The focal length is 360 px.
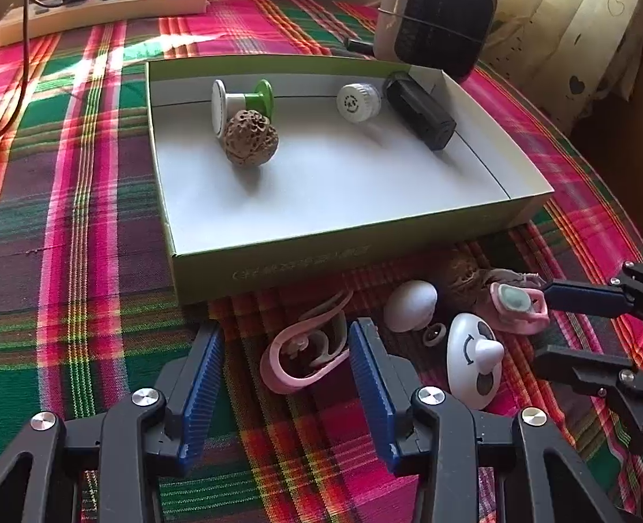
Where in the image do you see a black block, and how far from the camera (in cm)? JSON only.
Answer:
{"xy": [422, 112], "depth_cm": 23.3}

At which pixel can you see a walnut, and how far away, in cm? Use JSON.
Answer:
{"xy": [251, 138], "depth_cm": 16.6}

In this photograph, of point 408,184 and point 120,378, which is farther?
point 408,184

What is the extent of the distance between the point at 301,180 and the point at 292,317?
3.16 inches

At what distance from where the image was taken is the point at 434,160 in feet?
0.79

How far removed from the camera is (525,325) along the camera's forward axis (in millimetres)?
160

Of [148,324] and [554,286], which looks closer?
[148,324]

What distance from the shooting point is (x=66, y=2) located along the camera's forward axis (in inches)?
9.20

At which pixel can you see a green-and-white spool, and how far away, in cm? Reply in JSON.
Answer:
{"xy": [243, 102], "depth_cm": 18.0}

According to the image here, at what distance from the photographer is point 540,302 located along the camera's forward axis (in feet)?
0.55

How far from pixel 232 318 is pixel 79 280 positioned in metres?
0.07

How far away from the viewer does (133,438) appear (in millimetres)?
60

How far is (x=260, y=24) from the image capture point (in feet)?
1.06

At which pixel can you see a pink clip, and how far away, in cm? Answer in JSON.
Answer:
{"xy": [303, 353], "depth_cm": 12.9}

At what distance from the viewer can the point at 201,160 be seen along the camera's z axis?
180mm

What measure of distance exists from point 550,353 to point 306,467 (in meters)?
0.11

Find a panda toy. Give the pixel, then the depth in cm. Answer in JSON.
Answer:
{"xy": [475, 359], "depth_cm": 13.3}

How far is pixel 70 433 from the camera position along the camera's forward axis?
0.201 feet

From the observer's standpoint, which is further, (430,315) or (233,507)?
(430,315)

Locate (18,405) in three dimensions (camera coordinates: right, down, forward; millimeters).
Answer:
(-113, 59, 91)

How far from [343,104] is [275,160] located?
7.6 centimetres

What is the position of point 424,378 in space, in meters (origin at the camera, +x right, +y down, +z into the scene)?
(0.046, 0.052, 0.147)

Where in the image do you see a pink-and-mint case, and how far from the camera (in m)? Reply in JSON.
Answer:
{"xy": [517, 304], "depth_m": 0.158}
